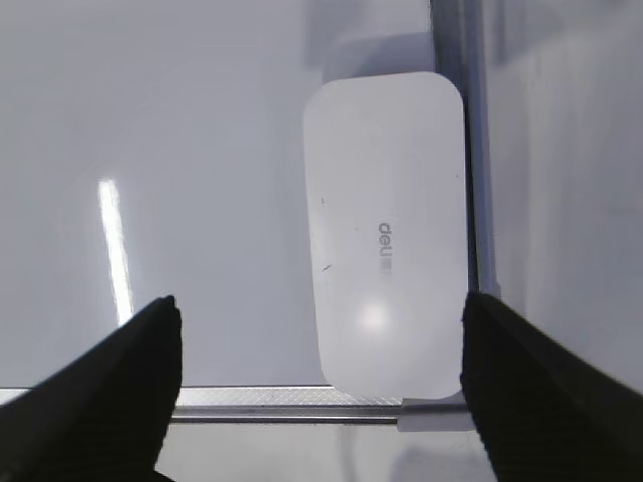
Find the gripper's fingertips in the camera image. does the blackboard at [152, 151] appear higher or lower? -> higher
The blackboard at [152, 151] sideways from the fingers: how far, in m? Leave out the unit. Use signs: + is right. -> -0.079
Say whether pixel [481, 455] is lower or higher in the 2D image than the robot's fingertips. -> lower
